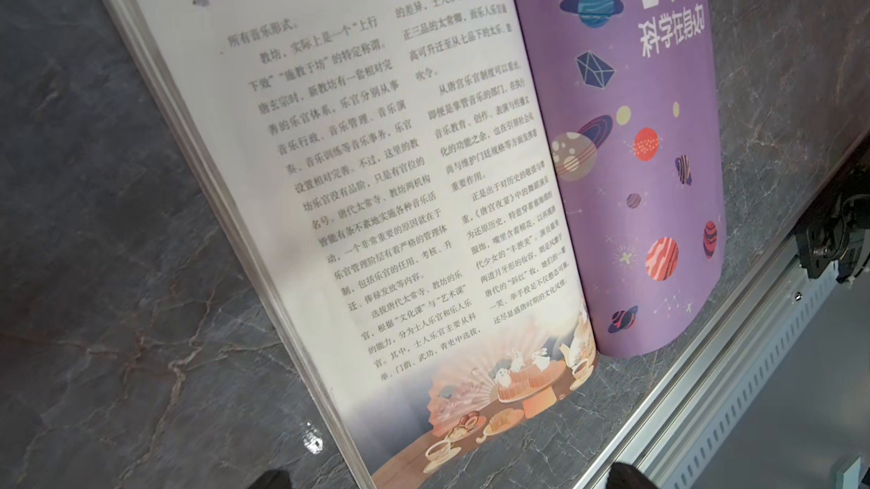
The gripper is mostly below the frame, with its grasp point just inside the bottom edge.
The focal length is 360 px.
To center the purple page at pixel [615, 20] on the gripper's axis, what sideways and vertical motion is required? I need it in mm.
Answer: right: 85 millimeters; up: 116 millimeters
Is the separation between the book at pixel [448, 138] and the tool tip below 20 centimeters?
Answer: yes
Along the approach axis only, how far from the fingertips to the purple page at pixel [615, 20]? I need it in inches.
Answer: 6.3 inches
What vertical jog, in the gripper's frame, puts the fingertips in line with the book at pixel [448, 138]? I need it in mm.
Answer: up: 64 millimeters
